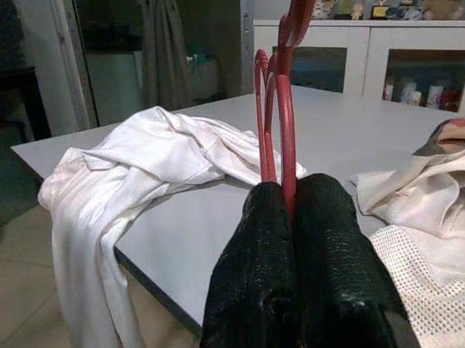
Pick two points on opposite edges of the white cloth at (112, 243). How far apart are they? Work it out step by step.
Actual span: about 27.9 cm
Opposite edges: (65, 319), (191, 118)
Apparent span = sqrt((191 - 65)^2 + (319 - 118)^2) = 237 px
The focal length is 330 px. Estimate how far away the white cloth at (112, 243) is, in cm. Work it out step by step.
Distance = focal length * actual span / apparent span = 330 * 27.9 / 237 = 38.8 cm
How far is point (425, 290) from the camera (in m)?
0.244
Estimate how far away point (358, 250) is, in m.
0.063
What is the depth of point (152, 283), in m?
0.267
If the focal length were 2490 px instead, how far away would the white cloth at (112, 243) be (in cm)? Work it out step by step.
Distance = focal length * actual span / apparent span = 2490 * 27.9 / 237 = 293.1 cm
